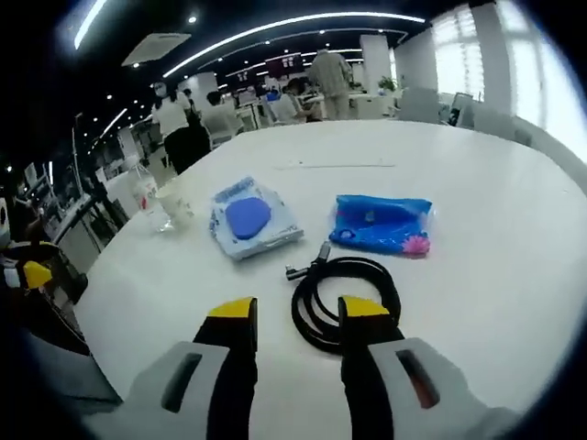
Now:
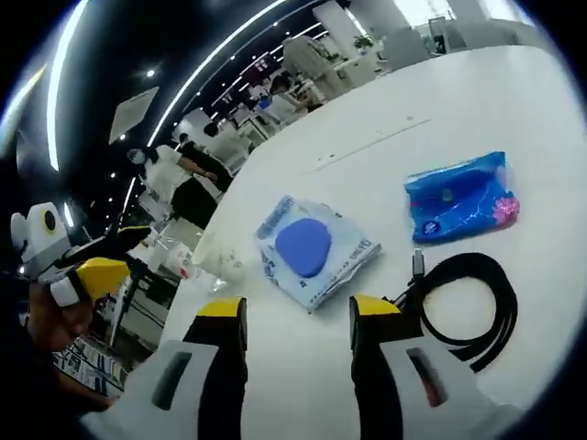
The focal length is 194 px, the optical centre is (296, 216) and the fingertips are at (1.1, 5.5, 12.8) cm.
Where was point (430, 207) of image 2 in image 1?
[353, 220]
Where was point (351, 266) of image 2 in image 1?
[275, 238]
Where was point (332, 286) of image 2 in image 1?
[256, 248]
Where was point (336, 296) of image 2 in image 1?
[259, 257]
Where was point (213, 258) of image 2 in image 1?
[173, 199]
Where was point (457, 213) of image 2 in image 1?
[372, 231]
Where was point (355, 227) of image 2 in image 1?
[291, 215]
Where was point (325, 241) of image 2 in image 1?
[264, 218]
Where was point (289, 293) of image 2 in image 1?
[221, 245]
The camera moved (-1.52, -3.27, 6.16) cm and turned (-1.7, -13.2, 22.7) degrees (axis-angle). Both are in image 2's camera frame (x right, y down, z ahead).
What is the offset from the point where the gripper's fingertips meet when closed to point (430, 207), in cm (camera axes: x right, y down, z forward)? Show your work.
In image 1: (353, 220)
Lens distortion: too large to triangulate
Estimated depth ≈ 16.5 cm
Right of the camera ≈ 13.7 cm
Down from the camera ≈ -1.0 cm
Offset = (right, down, depth) - fingertips = (13.7, -1.0, 16.5) - (1.1, 5.5, 12.8) = (12.6, -6.5, 3.7) cm
Is that point where the fingertips would close? no
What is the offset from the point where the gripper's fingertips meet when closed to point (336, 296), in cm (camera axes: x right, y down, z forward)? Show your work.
In image 1: (259, 257)
Lens distortion: too large to triangulate
Estimated depth ≈ 19.3 cm
Right of the camera ≈ 4.3 cm
Down from the camera ≈ 8.6 cm
Offset = (right, down, depth) - fingertips = (4.3, 8.6, 19.3) - (1.1, 5.5, 12.8) = (3.2, 3.1, 6.5) cm
Is that point where the fingertips would close? no
